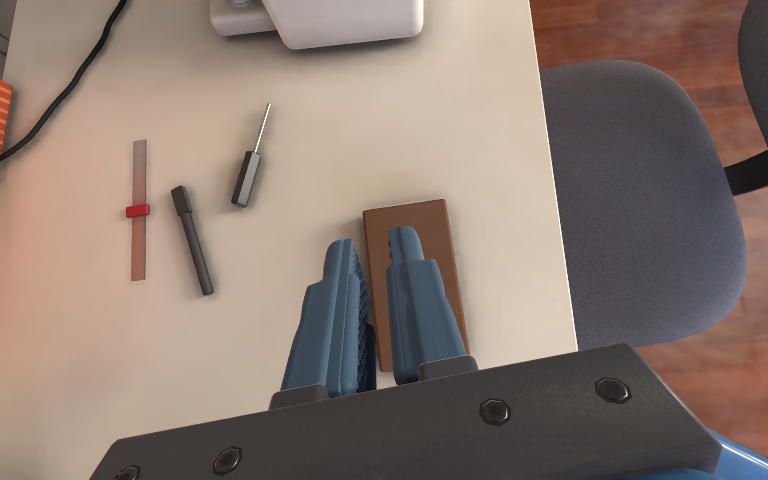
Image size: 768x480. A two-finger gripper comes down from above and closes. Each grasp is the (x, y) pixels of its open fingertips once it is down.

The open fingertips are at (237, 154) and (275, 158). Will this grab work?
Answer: Yes

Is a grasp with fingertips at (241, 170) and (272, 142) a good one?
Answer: No

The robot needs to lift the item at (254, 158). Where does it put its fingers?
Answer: [[241, 153], [273, 159]]

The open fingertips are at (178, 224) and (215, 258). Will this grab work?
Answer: No

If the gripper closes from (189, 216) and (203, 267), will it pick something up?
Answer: No

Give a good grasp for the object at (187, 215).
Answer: [[181, 246], [210, 234]]

